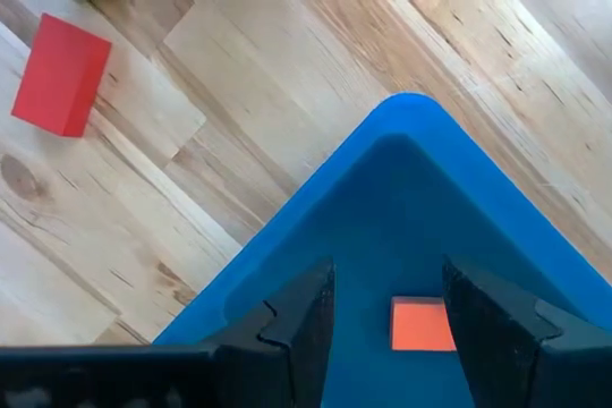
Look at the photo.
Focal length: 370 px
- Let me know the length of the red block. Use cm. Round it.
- 6 centimetres
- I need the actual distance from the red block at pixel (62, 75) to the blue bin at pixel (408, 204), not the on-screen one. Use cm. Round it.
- 21 centimetres
